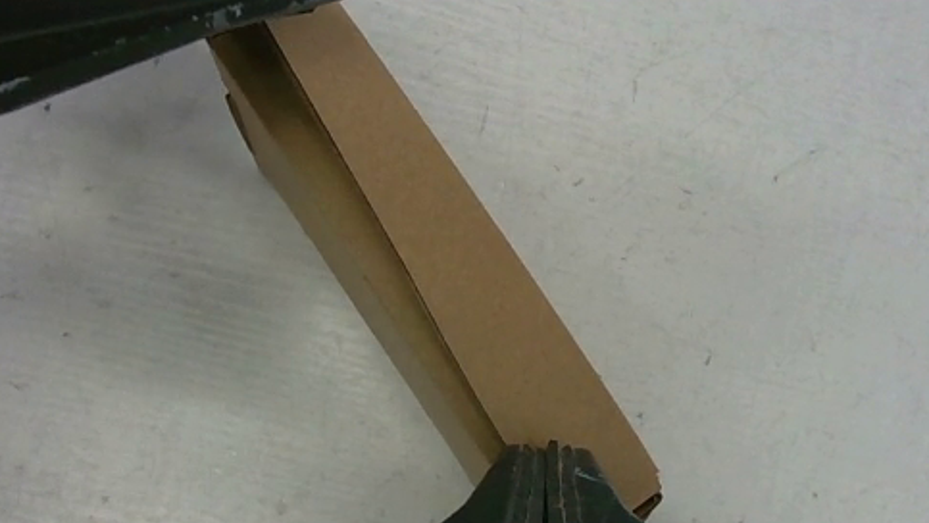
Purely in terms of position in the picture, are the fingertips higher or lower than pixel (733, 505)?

Higher

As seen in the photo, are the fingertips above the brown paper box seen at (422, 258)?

No

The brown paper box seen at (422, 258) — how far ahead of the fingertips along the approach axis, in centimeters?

2.3 cm

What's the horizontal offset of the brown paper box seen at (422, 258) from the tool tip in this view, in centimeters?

Left: 2.1 cm

